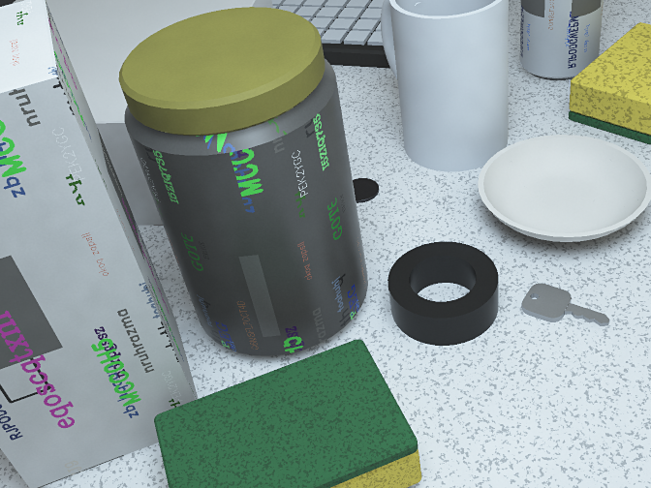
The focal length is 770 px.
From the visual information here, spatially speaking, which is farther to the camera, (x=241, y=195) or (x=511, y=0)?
(x=511, y=0)

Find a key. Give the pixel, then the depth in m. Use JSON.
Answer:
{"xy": [557, 306], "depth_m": 0.364}

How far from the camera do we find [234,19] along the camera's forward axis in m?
0.33

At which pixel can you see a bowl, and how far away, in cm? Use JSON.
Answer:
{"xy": [565, 187], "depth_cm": 42.8}

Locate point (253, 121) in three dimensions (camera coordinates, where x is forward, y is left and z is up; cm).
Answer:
(28.8, 2.7, 4.6)

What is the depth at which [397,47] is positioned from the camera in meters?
0.43

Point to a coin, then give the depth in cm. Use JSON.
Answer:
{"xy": [364, 190], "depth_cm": 45.7}

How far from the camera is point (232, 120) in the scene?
0.28m

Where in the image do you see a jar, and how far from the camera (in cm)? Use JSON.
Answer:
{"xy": [250, 175], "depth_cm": 29.7}

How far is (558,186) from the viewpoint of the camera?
16.92 inches

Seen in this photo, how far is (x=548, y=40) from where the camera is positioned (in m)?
0.50

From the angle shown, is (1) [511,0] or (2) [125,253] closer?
(2) [125,253]

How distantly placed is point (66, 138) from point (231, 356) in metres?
0.16

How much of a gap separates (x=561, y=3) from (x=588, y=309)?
22.1cm

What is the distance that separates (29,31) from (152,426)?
0.17 m

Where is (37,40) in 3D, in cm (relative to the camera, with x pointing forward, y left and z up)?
(25.4, 9.4, 6.7)

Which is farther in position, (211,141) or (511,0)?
(511,0)

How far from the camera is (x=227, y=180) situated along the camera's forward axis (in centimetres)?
29.8

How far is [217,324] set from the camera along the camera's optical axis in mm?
363

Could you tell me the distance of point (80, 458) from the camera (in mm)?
333

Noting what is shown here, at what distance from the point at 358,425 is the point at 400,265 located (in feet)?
0.33
